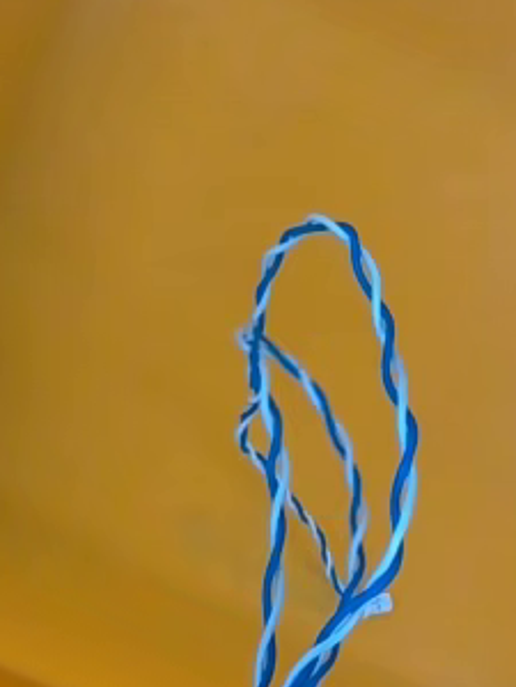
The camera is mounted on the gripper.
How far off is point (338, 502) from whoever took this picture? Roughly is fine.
~9 inches
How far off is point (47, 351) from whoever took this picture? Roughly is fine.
~9 inches
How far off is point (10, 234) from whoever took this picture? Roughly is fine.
~9 inches
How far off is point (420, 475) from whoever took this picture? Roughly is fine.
~9 inches
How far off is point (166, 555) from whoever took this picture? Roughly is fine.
~10 inches
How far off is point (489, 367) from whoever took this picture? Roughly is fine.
~9 inches
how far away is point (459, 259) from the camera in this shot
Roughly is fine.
~9 inches
